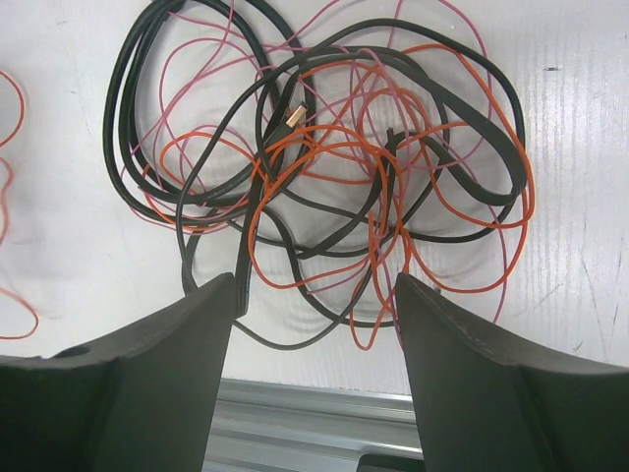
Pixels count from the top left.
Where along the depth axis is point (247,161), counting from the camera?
approximately 23.5 centimeters

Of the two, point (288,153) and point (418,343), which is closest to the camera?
point (418,343)

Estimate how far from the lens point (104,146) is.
approximately 23.7 centimeters

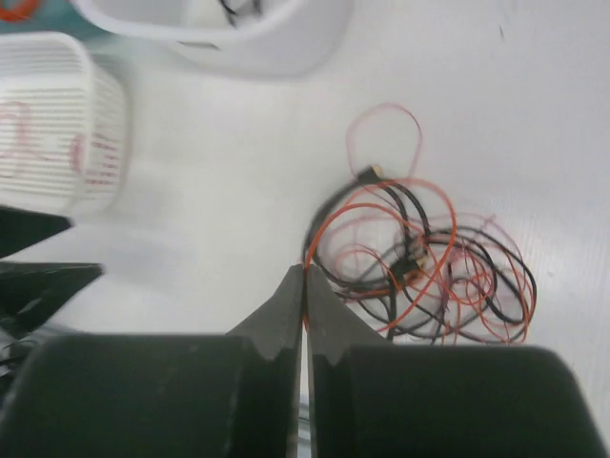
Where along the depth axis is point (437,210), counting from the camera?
approximately 38.8 centimeters

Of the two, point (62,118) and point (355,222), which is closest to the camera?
point (355,222)

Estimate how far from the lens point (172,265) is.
approximately 49.8 centimeters

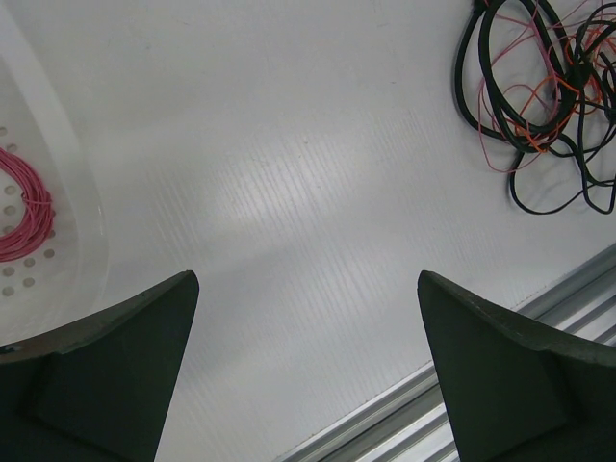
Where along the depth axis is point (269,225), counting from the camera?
approximately 27.4 centimeters

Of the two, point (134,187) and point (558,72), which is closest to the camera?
point (134,187)

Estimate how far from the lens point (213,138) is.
approximately 25.8 centimeters

